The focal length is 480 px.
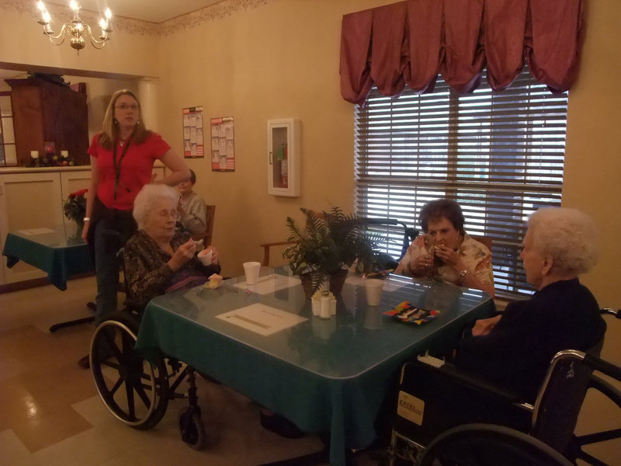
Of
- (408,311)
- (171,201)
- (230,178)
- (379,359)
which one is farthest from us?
(230,178)

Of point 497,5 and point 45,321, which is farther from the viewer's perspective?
point 45,321

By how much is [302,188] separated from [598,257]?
2785mm

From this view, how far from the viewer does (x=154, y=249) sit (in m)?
2.22

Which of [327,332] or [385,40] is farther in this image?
[385,40]

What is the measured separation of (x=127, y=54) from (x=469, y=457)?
492 centimetres

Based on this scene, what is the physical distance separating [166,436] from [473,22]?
278 cm

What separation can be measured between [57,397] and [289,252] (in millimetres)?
1720

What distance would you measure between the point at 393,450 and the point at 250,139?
11.2ft

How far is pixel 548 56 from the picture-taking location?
101 inches

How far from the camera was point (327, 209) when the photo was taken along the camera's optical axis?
12.7 feet

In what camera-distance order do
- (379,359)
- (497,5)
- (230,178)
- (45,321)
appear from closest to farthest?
(379,359) < (497,5) < (45,321) < (230,178)

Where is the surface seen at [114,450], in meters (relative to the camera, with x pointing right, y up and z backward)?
(-0.88, -0.97, -2.14)

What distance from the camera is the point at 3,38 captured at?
4102 millimetres

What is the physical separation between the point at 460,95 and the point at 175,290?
2.12 metres

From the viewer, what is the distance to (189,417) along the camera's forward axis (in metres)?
2.09

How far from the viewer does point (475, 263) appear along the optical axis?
90.3 inches

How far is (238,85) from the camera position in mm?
4438

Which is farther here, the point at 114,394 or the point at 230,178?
the point at 230,178

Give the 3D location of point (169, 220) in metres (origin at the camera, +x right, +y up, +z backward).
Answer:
(-0.66, 0.06, -2.26)

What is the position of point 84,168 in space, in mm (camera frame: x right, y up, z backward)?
(-2331, 662, -4953)

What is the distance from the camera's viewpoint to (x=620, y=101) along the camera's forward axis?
8.07 feet

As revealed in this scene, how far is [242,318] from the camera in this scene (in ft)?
5.49
